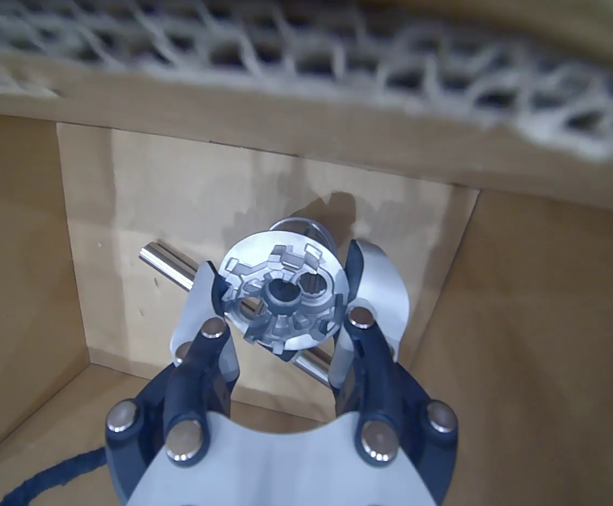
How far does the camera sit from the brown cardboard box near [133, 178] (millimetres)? ~173 millimetres.
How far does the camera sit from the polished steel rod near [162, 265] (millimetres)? ~180 millimetres.
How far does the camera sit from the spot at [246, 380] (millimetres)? ~226 millimetres.
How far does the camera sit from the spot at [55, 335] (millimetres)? ~191 millimetres.
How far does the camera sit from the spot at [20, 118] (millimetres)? ~138 millimetres.
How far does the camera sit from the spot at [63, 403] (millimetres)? ~189 millimetres.
